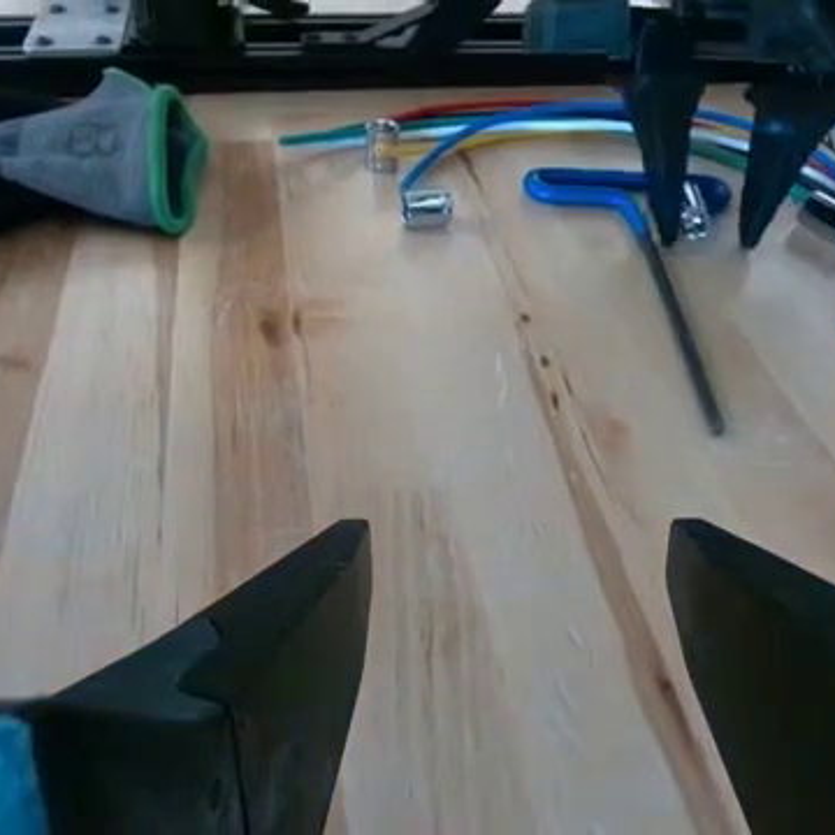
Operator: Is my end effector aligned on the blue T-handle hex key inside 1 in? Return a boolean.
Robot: false
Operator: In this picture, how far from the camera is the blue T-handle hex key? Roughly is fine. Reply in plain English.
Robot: The camera is 15 in from the blue T-handle hex key.
